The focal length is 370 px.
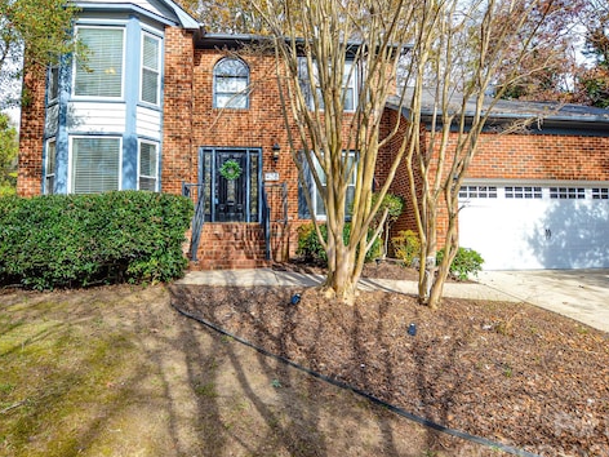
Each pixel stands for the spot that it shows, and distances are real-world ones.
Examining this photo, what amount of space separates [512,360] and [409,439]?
1.81 m

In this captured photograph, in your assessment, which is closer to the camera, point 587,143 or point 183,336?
point 183,336

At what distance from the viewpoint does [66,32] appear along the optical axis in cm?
768

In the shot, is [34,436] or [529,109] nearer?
[34,436]

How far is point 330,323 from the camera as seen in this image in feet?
14.2

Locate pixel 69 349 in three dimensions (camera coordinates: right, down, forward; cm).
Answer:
(-230, 117, 343)

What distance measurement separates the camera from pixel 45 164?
8.57 metres

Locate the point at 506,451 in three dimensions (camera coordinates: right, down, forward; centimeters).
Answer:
(125, 139, 247)

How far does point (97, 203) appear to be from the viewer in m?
5.54

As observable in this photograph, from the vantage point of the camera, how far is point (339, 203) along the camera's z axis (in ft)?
15.7

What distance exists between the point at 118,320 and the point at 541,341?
4.82m

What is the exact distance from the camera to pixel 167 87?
30.0ft

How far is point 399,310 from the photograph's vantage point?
4756 mm

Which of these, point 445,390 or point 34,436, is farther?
point 445,390

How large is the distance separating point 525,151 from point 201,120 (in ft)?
27.1

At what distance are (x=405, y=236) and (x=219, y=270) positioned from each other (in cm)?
419

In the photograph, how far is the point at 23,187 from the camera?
27.8ft

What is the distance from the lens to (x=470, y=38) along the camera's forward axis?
504cm

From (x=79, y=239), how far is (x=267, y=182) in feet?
17.9

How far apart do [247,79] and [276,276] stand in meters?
6.22

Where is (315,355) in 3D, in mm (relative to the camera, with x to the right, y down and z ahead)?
(90, 1240, 3677)

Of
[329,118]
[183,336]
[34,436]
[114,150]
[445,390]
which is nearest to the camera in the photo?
[34,436]

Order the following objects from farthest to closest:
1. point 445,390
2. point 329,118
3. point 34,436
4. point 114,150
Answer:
point 114,150 → point 329,118 → point 445,390 → point 34,436
